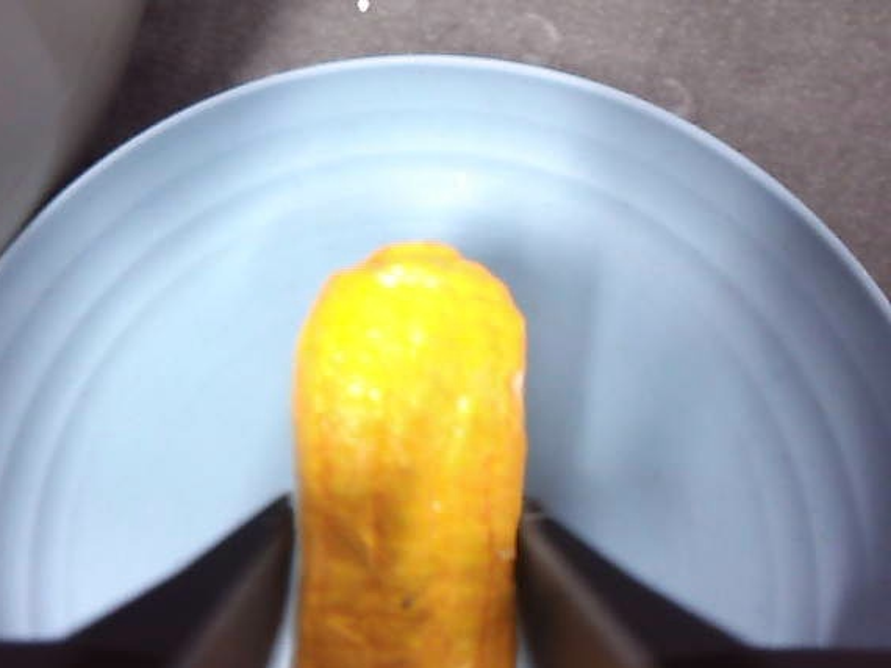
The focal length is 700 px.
The plate located at (97,429) has a depth from the camera of 16 cm.
The left-right offset of the plate located at (97,429) with respect to the end effector is 7 cm left.
